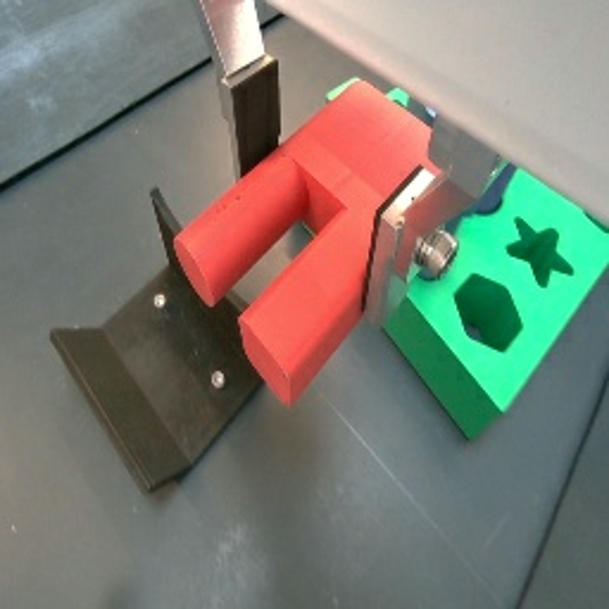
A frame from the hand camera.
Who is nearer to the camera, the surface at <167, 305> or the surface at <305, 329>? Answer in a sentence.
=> It looks like the surface at <305, 329> is nearer.
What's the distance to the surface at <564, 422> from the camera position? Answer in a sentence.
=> It's about 12.0 inches away.
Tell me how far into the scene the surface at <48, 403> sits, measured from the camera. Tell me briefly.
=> About 11.1 inches.
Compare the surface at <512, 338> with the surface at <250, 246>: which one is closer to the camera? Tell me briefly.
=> Going with the surface at <250, 246>.
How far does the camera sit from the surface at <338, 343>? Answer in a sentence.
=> That's 5.5 inches.
